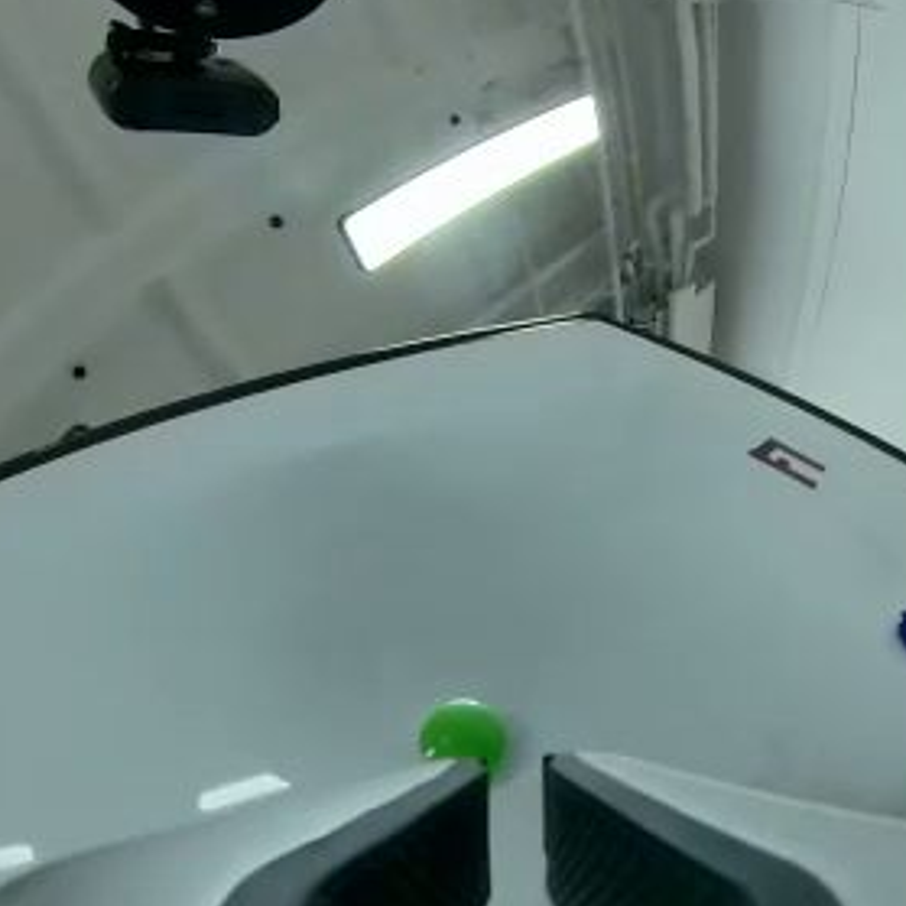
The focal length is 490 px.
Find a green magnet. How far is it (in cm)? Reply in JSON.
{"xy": [459, 735], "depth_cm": 16.7}
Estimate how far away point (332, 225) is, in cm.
212.6
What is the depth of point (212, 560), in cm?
22.7
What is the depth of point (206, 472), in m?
0.284
